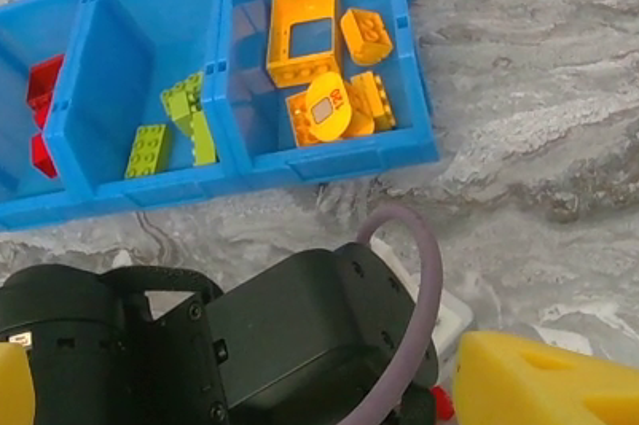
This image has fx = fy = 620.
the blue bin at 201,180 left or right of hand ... left
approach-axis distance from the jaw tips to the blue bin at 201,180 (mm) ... 379
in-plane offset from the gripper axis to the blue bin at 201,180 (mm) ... left: 27; down: 184
